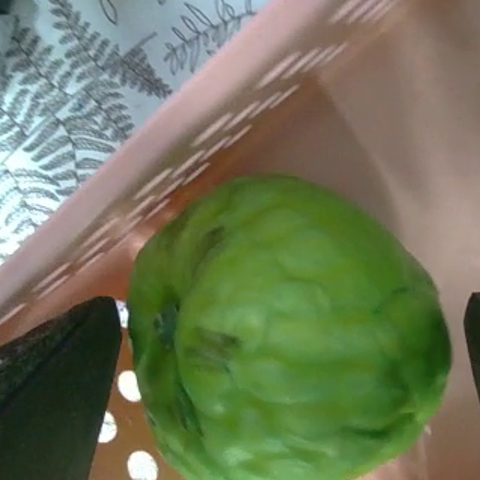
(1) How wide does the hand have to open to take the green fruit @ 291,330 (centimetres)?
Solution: 5.9
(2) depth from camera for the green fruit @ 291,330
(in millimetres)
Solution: 108
